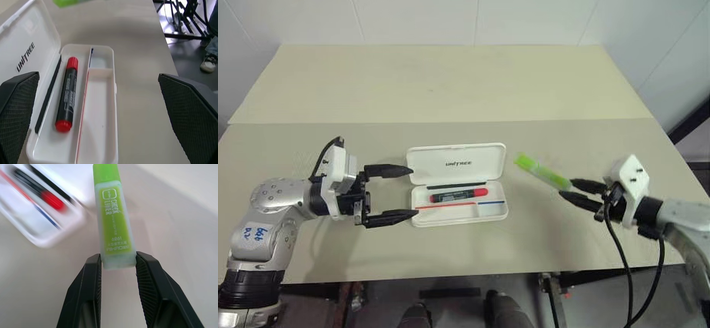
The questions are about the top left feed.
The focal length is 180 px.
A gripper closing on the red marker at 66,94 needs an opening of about 17 millimetres.
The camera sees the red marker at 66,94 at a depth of 213 millimetres.
